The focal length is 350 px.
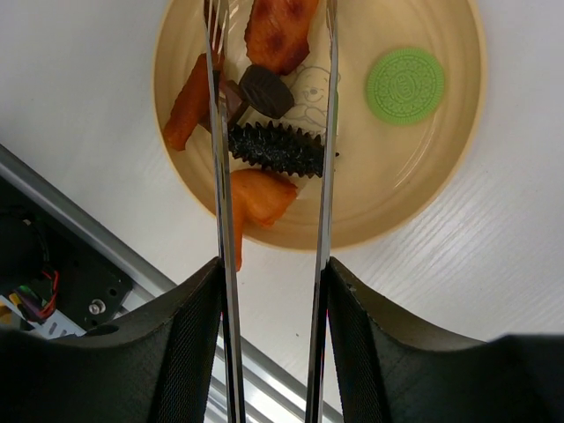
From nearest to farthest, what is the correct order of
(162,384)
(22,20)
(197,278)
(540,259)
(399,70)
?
(162,384) < (197,278) < (399,70) < (540,259) < (22,20)

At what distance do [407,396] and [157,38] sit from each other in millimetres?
229

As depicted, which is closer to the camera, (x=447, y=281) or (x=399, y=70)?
(x=399, y=70)

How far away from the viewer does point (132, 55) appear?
244 millimetres

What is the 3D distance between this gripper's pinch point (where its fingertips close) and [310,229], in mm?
93

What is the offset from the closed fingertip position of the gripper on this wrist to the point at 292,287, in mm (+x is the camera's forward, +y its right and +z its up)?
(118, 12, -36)

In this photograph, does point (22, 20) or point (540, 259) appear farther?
point (22, 20)

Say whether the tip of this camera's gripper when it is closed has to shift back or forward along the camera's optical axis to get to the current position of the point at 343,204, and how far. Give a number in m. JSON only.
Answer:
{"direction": "forward", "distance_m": 0.087}

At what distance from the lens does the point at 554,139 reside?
0.207 m

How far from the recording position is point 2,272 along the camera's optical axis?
0.251 meters

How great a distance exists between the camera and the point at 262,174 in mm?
227

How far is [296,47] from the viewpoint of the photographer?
0.205m

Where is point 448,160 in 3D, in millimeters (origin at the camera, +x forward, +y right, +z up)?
(203, 99, 32)

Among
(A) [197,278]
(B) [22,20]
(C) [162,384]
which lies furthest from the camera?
(B) [22,20]

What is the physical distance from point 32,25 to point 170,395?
301mm

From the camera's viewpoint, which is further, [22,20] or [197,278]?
[22,20]

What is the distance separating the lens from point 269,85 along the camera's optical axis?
211 mm

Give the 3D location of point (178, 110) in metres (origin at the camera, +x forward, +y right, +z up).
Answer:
(0.219, -0.066, 0.066)

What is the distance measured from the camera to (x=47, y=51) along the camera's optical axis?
0.257m

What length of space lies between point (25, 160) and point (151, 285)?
149mm

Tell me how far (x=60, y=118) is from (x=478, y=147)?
1.003 ft

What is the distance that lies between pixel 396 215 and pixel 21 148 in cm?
30.2

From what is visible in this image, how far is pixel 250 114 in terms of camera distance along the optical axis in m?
0.235

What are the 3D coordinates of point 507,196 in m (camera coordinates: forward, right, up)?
(0.220, 0.145, 0.012)

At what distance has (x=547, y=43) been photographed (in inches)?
7.70

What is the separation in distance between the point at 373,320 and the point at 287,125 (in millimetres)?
173

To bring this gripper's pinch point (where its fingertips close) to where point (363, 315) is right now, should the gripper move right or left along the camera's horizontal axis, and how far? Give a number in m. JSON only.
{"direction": "right", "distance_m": 0.024}
